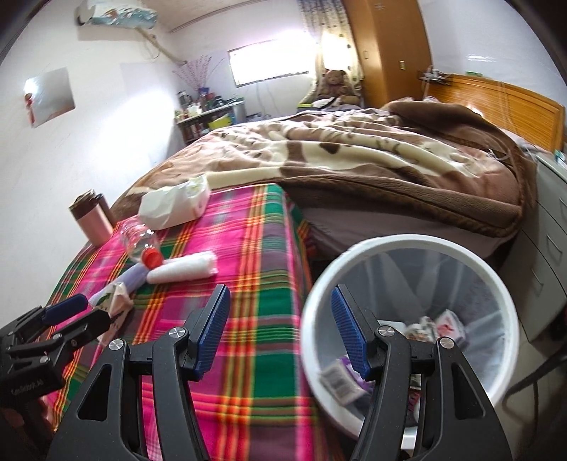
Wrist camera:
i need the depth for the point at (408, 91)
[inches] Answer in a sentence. From where the picture was taken, the point at (408, 91) is about 51.9 inches away.
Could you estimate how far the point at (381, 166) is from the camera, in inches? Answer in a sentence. The point at (381, 166) appears at a camera distance of 21.0 inches.
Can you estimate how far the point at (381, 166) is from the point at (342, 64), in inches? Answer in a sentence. The point at (342, 64) and the point at (381, 166) sit about 85.6 inches from each other.
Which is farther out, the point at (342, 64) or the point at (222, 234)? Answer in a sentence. Of the point at (342, 64) and the point at (222, 234), the one sitting further away is the point at (342, 64).
